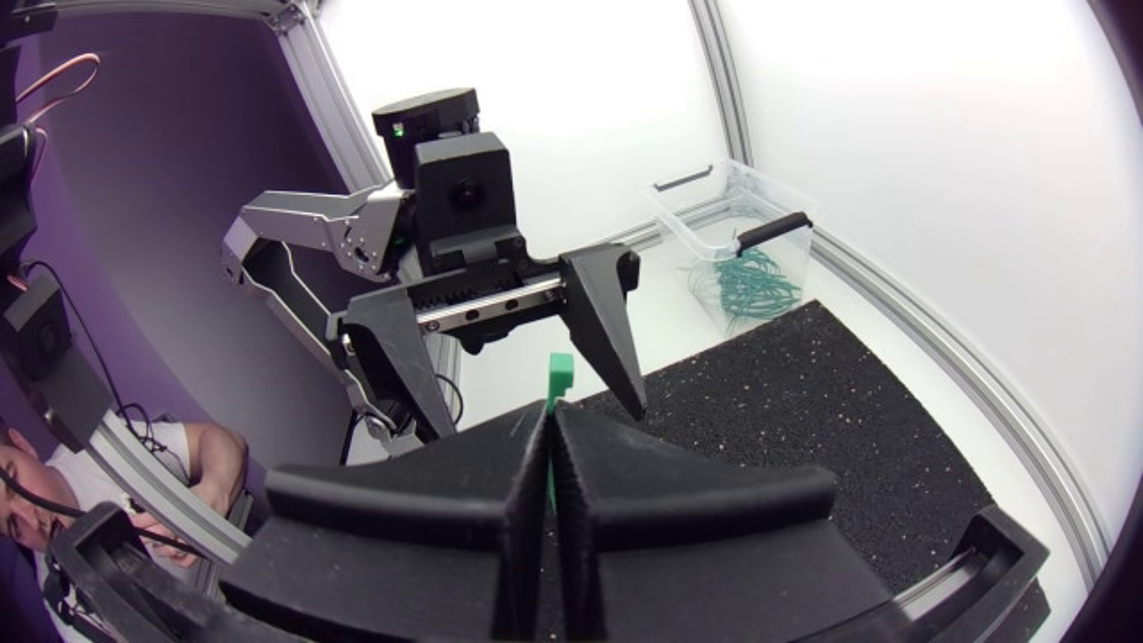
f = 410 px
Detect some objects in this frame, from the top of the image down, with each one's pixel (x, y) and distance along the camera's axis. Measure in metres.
1. clear plastic bin: [738, 238]; 0.434 m
2. black foam mat: [797, 388]; 0.428 m

